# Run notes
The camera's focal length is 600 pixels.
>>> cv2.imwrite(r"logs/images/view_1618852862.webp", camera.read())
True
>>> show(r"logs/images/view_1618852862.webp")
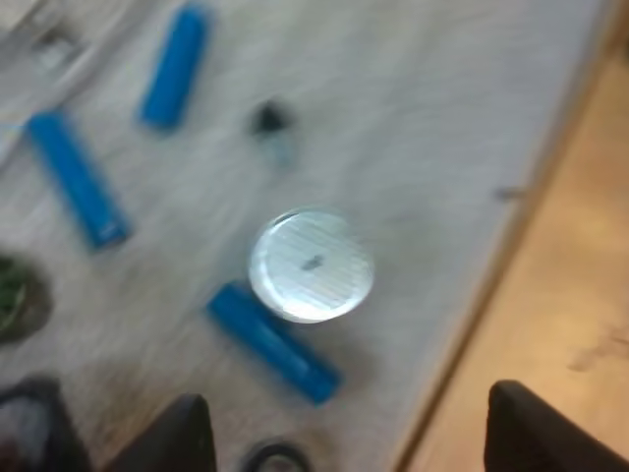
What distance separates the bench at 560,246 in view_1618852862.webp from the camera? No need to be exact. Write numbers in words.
twenty-nine centimetres
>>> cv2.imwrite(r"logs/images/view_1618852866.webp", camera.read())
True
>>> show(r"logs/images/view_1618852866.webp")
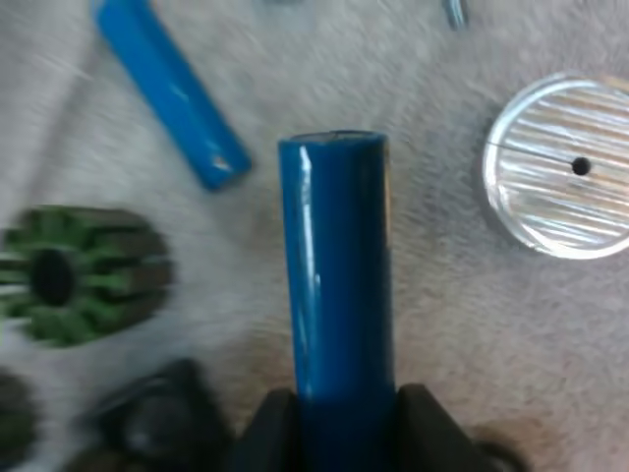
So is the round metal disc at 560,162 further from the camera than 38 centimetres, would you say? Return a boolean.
false
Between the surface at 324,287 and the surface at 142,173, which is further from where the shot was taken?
the surface at 142,173
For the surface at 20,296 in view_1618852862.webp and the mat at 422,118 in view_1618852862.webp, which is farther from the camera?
the mat at 422,118 in view_1618852862.webp
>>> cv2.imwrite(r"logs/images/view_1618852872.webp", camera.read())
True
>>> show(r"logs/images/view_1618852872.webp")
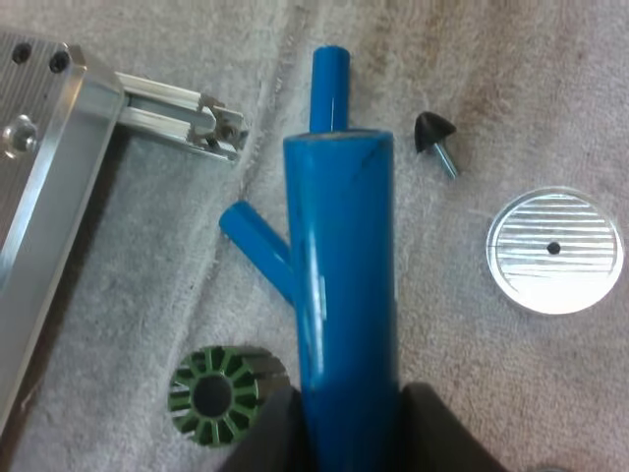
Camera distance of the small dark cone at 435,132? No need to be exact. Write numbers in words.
twenty-six centimetres
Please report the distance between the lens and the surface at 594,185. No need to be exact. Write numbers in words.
twenty-six centimetres
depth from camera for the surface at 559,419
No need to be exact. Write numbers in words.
twenty-five centimetres
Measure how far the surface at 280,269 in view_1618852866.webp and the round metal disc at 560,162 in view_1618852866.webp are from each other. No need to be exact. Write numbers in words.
nine centimetres
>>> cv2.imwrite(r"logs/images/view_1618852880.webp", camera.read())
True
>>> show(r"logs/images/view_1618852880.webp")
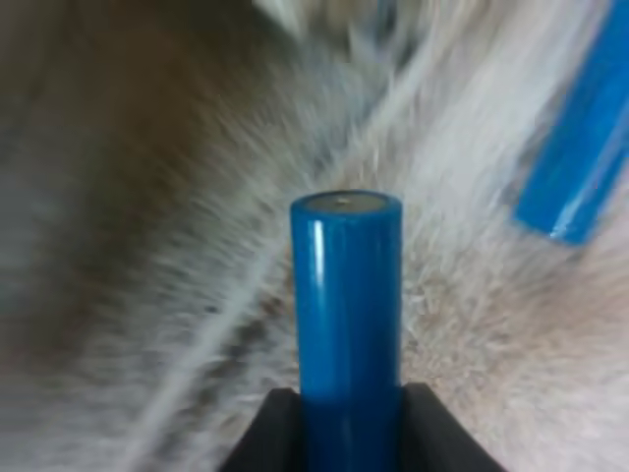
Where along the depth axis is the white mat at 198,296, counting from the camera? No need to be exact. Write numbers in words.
sixteen centimetres
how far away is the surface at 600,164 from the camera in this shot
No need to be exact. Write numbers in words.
thirteen centimetres
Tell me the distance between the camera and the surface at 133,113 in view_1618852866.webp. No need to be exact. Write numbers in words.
twenty centimetres
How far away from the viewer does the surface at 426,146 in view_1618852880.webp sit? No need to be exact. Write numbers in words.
fourteen centimetres
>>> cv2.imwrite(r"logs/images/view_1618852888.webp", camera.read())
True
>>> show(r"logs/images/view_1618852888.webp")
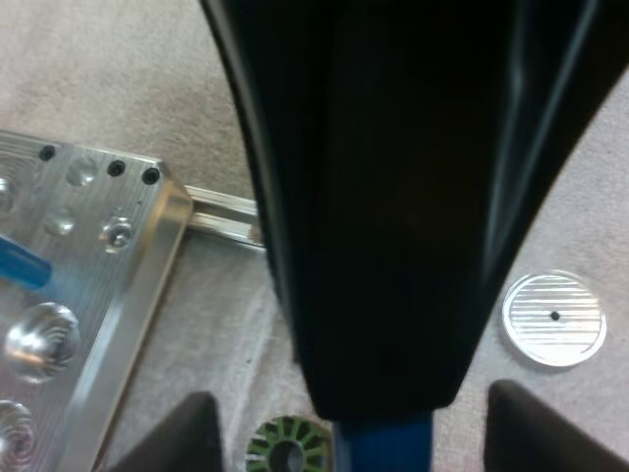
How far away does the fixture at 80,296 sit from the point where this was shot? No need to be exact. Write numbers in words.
thirty-two centimetres
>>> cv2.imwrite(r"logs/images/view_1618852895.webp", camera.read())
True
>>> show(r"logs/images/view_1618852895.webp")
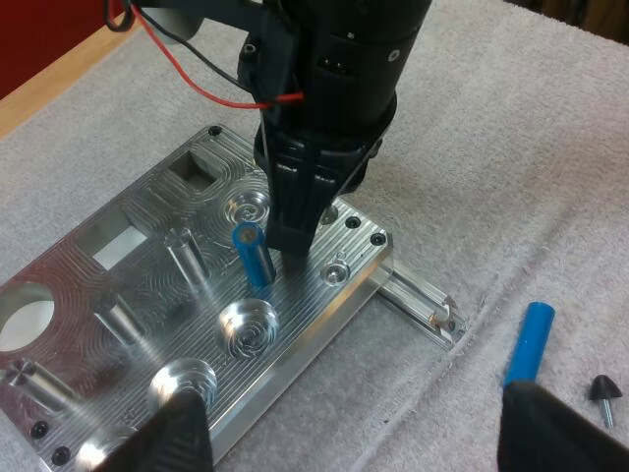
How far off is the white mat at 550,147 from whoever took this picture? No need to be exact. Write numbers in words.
fifty centimetres
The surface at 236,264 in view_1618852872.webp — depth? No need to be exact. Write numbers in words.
twenty-nine centimetres
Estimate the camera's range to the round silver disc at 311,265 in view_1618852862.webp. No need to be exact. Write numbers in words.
twenty-four centimetres
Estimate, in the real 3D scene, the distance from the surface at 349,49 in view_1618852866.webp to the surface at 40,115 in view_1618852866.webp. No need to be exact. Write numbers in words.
eleven centimetres
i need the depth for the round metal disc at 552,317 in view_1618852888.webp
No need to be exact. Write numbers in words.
thirty centimetres
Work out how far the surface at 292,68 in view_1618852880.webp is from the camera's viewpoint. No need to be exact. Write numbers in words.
fourteen centimetres
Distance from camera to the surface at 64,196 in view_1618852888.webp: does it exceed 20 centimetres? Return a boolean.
true
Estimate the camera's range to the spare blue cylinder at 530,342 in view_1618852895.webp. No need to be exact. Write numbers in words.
thirty-nine centimetres
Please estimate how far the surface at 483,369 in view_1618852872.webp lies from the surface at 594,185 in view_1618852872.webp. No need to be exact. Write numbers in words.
nine centimetres
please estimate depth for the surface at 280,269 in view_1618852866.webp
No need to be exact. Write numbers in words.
twenty centimetres
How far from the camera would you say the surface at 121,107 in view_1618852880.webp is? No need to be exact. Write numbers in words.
fourteen centimetres
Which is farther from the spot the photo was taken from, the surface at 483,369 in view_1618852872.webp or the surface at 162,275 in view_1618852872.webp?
the surface at 162,275 in view_1618852872.webp
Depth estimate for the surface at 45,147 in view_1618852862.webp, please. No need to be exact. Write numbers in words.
twenty-six centimetres
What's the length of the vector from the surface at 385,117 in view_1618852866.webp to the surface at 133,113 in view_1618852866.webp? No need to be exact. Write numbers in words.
eight centimetres
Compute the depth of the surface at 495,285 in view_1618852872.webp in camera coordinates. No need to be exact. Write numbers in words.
twenty-six centimetres
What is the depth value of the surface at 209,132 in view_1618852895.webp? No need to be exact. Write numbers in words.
forty-six centimetres
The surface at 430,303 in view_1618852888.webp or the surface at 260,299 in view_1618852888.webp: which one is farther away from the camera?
the surface at 260,299 in view_1618852888.webp
